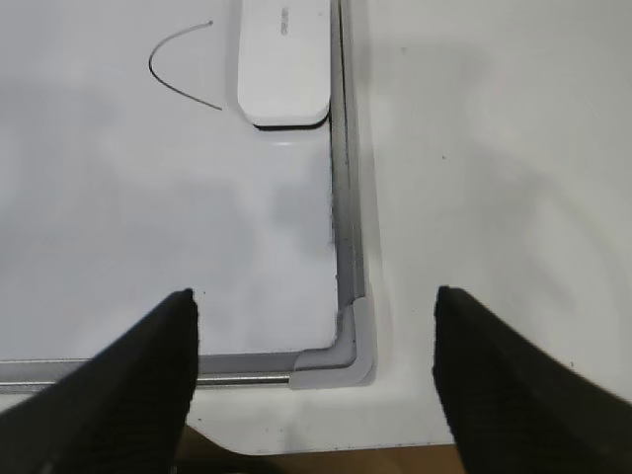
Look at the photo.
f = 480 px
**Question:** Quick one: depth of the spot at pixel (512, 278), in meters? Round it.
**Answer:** That's 0.30 meters.

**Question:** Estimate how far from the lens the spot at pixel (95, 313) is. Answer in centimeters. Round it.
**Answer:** About 29 centimeters.

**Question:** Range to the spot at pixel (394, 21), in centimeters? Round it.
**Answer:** About 38 centimeters from the camera.

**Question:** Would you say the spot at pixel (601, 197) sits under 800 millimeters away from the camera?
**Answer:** Yep

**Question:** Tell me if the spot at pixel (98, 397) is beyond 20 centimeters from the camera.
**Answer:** Nope

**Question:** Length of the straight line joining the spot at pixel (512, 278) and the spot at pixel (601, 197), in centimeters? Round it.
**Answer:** The distance is about 8 centimeters.

